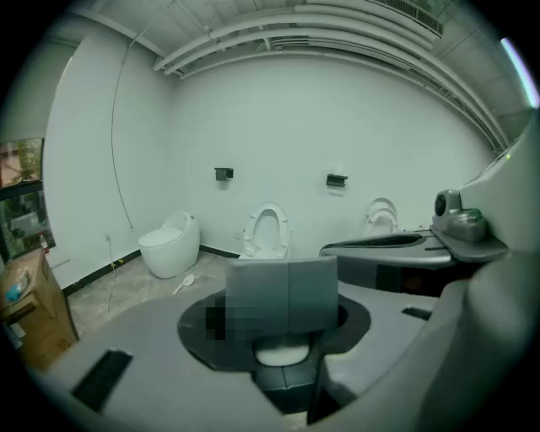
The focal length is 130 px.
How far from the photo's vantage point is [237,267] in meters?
0.069

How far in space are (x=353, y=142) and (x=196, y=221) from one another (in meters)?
1.841

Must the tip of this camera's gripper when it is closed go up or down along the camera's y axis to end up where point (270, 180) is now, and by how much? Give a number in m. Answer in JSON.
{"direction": "up", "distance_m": 0.403}

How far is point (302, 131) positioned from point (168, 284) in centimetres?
200.8

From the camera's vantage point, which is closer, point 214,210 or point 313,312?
point 313,312

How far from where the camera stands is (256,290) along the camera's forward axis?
67mm

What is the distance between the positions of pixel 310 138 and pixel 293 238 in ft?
3.372

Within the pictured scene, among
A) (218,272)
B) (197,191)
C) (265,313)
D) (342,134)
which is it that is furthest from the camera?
(197,191)

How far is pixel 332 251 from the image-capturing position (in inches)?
4.26

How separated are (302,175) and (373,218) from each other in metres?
0.735

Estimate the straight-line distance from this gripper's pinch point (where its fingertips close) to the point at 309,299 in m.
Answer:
0.046

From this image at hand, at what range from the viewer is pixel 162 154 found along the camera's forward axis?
1397 millimetres

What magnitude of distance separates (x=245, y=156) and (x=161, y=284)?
158.4 centimetres

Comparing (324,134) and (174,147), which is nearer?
(324,134)

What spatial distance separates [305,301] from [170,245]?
4.481 feet

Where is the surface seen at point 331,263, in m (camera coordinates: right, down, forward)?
(0.036, 0.029, 0.069)

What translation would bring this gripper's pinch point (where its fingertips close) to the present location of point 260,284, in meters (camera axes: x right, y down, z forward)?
(-0.014, -0.013, -0.043)

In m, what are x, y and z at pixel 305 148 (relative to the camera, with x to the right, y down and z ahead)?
(0.323, -0.641, 1.122)

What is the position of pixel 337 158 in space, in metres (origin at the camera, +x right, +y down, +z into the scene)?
(0.636, -0.541, 1.080)

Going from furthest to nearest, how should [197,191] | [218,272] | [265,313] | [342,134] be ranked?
[197,191], [218,272], [342,134], [265,313]

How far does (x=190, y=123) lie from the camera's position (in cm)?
128.7

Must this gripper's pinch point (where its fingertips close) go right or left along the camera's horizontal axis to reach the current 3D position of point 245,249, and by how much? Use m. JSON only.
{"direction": "left", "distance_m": 0.226}

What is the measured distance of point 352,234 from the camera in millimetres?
1204

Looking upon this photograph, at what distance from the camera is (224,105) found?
1.161 m

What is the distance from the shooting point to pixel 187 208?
1563mm

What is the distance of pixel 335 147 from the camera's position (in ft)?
3.477
